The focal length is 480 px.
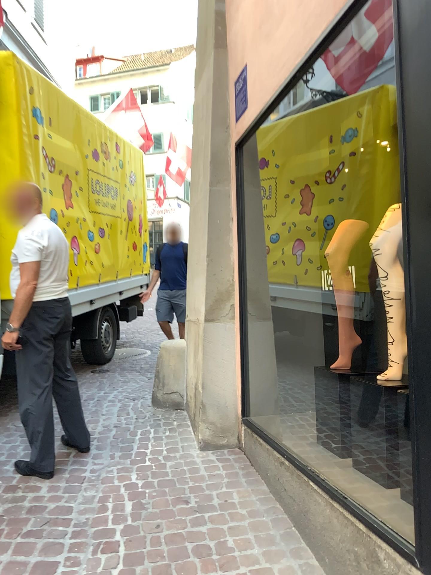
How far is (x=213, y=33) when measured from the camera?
3.39m

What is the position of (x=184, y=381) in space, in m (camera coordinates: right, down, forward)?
(-0.25, 0.74, 3.67)

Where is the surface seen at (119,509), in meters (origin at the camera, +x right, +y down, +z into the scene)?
(-0.49, 1.12, 2.38)

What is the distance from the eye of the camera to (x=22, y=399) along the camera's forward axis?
2736 mm

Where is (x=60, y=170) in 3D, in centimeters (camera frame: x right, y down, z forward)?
(-139, -103, 426)

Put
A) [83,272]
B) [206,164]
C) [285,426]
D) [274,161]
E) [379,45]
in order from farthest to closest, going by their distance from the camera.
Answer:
[83,272] > [206,164] > [274,161] > [285,426] > [379,45]

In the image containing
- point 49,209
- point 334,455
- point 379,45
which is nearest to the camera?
point 379,45

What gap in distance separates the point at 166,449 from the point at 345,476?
1448 millimetres

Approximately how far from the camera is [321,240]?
3.18 meters

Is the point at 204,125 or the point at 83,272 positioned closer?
the point at 204,125

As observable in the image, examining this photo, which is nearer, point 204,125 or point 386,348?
point 386,348

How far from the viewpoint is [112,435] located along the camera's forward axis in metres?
3.28

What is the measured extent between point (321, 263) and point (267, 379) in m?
0.86

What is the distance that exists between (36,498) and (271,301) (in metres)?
1.79

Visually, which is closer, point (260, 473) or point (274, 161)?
point (260, 473)

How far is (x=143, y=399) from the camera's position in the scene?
4.05 meters

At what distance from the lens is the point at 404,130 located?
133 centimetres

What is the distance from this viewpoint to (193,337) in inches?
143

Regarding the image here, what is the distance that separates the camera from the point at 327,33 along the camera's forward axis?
6.11 ft

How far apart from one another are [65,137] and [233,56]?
1946mm

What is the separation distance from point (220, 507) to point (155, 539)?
384 millimetres

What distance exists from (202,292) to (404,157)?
2251mm

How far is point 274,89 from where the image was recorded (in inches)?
92.0
